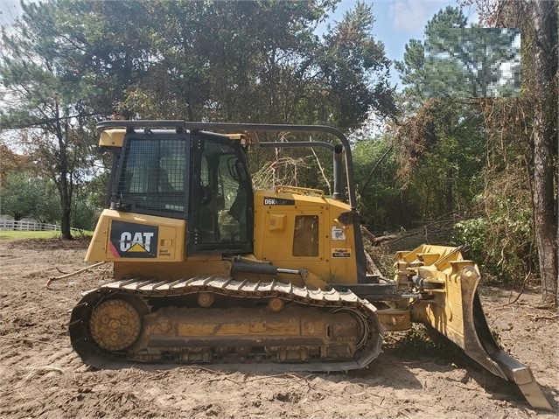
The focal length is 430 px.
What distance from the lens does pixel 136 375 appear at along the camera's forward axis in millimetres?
4125

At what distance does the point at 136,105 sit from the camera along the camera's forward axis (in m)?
14.9

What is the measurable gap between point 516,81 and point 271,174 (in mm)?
5186

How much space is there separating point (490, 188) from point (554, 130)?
5.37 ft

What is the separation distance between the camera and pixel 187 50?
15.5 meters

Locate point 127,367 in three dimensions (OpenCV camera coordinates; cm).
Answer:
(-155, 161, 439)

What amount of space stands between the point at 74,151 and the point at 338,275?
1972cm

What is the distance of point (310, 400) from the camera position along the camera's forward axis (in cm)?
370

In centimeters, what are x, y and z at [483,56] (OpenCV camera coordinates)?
(355, -267, 752)

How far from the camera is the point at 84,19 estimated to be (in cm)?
1634

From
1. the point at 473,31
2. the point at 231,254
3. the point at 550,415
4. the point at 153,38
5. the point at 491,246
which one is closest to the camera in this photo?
the point at 550,415

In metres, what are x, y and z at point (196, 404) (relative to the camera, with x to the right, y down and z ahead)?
(-0.69, 1.62, 3.58)

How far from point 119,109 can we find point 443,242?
41.7 feet

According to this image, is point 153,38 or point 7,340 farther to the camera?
point 153,38

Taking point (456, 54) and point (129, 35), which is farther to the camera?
point (129, 35)

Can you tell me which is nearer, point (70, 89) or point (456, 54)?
point (456, 54)

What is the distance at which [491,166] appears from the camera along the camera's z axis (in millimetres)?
9125

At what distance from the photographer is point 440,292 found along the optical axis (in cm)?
473

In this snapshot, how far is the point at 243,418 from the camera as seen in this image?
11.1ft

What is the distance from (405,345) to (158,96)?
12.9 m

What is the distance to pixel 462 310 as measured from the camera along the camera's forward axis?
419 cm

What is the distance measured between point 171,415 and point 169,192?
2339 mm

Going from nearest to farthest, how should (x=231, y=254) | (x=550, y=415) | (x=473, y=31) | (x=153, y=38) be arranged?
(x=550, y=415), (x=231, y=254), (x=473, y=31), (x=153, y=38)
